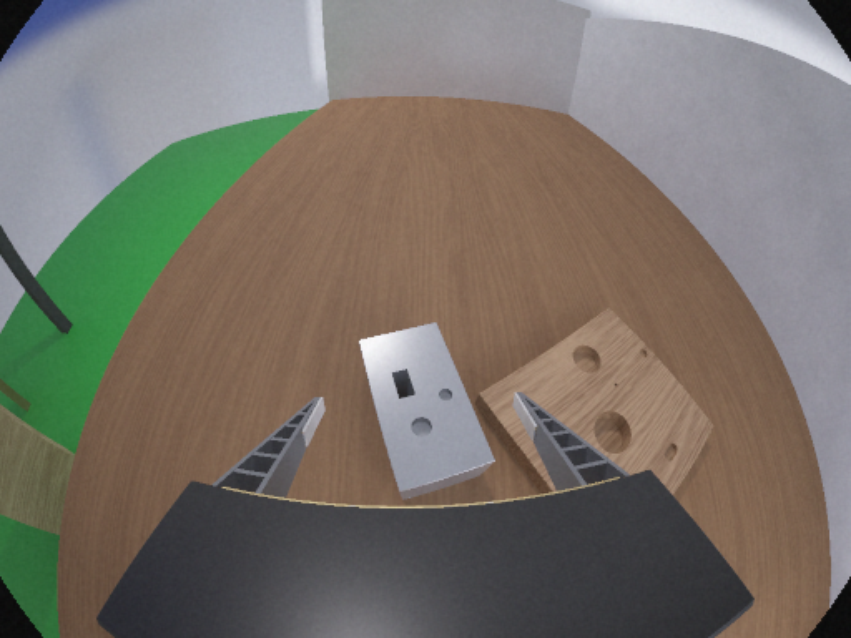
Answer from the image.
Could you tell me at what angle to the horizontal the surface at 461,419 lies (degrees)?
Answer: 0
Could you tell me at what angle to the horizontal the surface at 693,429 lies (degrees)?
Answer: 0
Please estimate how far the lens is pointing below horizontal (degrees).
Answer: 51
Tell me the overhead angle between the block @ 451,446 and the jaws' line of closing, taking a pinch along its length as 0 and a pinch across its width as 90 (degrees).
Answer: 74
